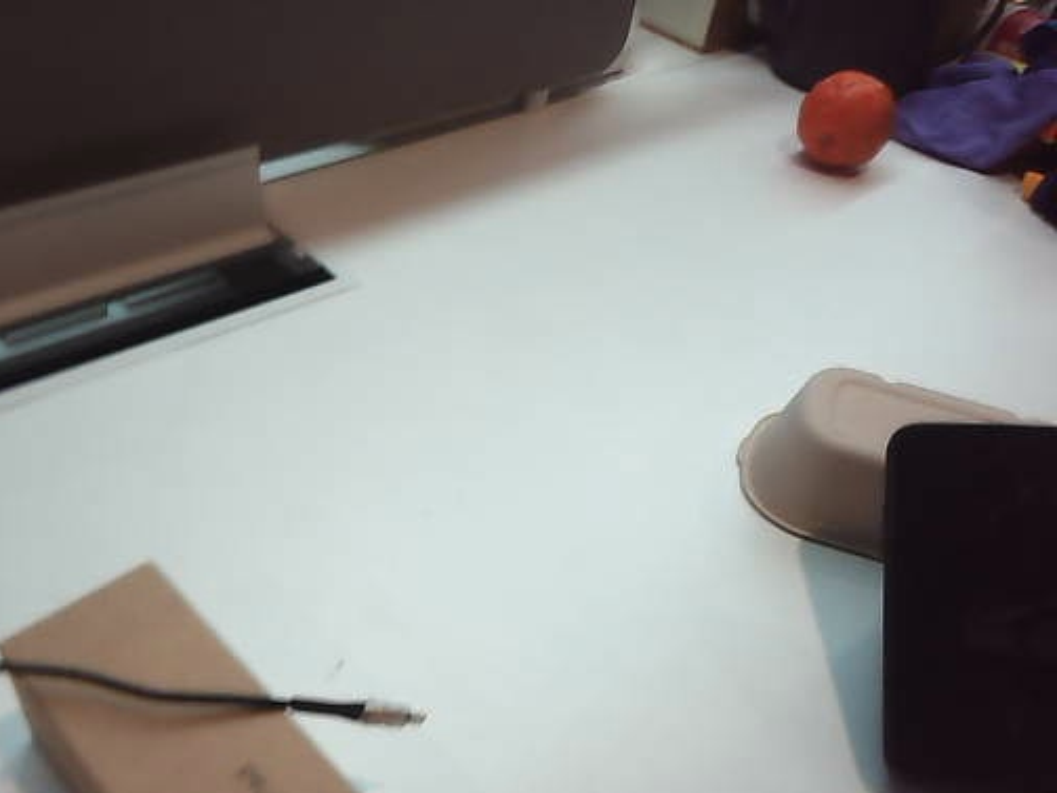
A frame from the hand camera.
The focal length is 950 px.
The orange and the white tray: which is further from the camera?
the orange
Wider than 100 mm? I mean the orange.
no
